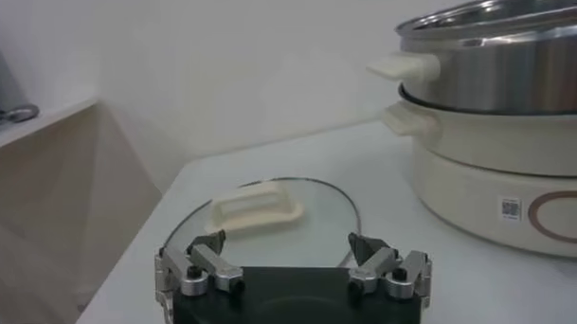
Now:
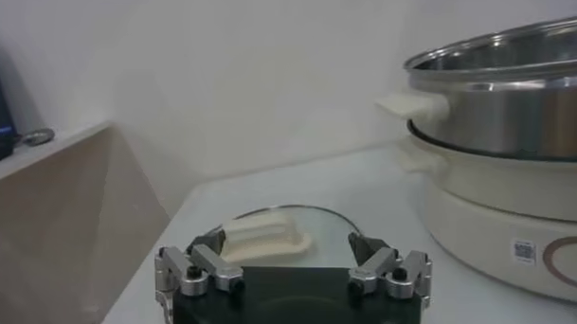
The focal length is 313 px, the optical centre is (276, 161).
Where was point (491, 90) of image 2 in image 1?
[482, 46]
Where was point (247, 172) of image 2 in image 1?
[239, 148]
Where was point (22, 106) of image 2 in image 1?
[3, 83]
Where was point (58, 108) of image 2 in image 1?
[41, 85]
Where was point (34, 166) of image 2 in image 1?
[20, 145]
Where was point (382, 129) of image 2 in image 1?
[373, 102]
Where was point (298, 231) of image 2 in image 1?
[291, 201]
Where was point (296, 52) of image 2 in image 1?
[286, 24]
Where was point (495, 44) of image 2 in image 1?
[486, 9]
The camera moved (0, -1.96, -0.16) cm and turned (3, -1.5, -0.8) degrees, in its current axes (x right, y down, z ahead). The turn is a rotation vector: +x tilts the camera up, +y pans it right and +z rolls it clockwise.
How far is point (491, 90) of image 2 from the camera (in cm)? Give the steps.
Match in image 1: (482, 46)
Lens distortion: small
Without the rotation = (482, 46) rotated by (-3, 1.5, 0.8) degrees = (492, 65)
Disparity in y = 65 - 90 = -25 px
Pixels from centre = 65 - 161 = -96 px
Depth = (focal length * move down - pixels from centre * move ahead) / disparity = (313 * (-1.96) - (-96) * (-0.16)) / (-25) = (-613.48 - 15.36) / (-25) = -628.84 / (-25) = 25.2 cm
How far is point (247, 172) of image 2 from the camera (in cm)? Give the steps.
Match in image 1: (239, 148)
Lens distortion: small
Without the rotation = (239, 148) rotated by (-3, 1.5, 0.8) degrees = (247, 164)
Disparity in y = 164 - 172 = -8 px, too small to triangulate
Estimated depth ~ 75.3 cm
